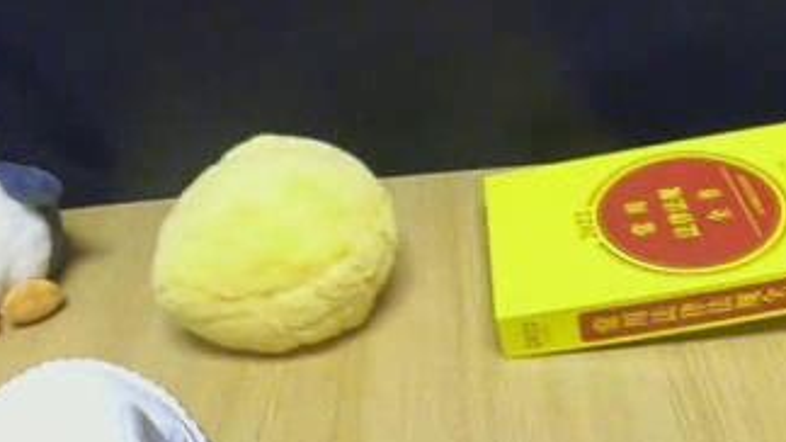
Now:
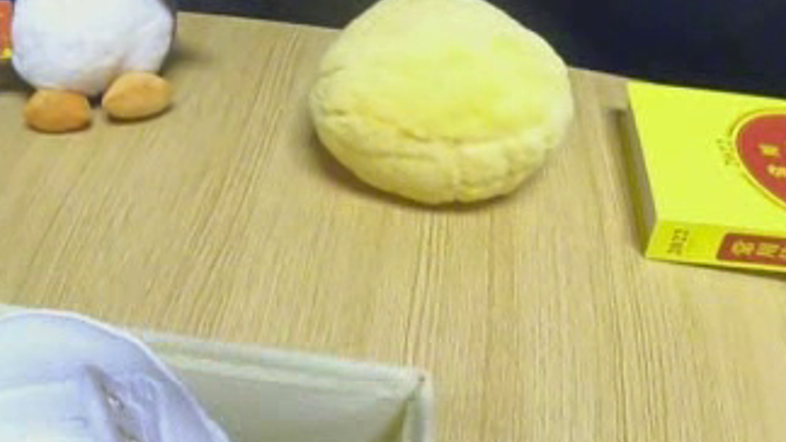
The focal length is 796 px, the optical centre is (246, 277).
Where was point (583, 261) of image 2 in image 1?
[436, 375]
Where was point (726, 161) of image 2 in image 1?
[583, 234]
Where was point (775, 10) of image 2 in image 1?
[645, 52]
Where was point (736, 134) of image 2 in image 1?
[598, 201]
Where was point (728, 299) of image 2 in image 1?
[604, 379]
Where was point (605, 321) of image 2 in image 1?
[455, 433]
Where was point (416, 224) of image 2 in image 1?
[267, 374]
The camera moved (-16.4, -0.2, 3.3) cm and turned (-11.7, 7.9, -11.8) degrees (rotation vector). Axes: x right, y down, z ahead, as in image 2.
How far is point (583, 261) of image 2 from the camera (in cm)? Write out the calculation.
Match in image 1: (436, 375)
Lens distortion: too large to triangulate
Depth by eye ~ 45.7 cm
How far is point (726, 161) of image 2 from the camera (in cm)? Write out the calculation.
Match in image 1: (583, 234)
Lens distortion: too large to triangulate
Depth by eye ~ 46.6 cm
